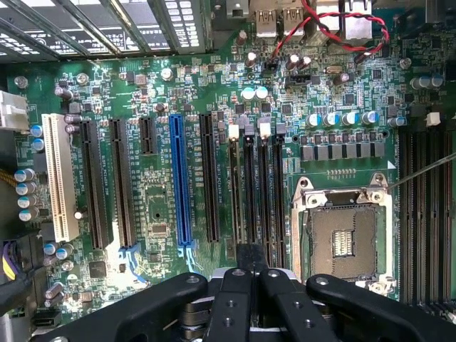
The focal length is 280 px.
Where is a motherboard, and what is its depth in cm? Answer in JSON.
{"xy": [169, 160], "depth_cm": 20.2}
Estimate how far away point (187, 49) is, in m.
0.187
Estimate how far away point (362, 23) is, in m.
0.169
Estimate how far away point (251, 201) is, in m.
0.203
